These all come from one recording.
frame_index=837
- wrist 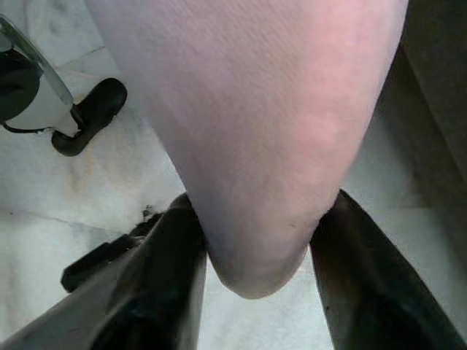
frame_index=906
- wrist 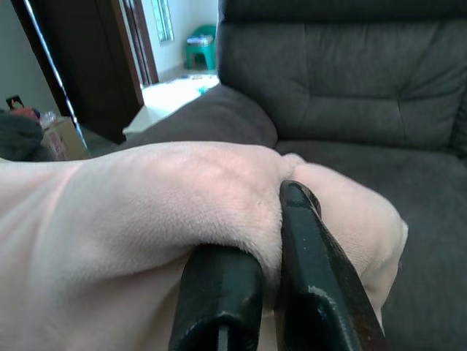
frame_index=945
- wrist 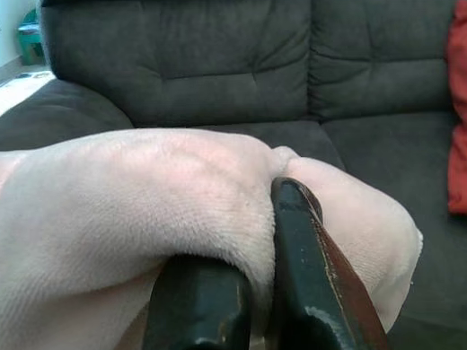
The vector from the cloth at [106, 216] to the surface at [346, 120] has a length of 35.6 inches.
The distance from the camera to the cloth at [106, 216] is 2.5 inches.
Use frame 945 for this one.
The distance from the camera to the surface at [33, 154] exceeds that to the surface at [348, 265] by 1.2 inches.
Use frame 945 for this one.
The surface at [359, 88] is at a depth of 35.3 inches.
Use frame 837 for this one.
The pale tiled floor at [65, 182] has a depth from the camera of 24.0 inches.
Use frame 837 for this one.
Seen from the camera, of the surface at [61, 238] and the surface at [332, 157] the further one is the surface at [61, 238].
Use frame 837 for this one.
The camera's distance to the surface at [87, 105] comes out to 23.2 inches.
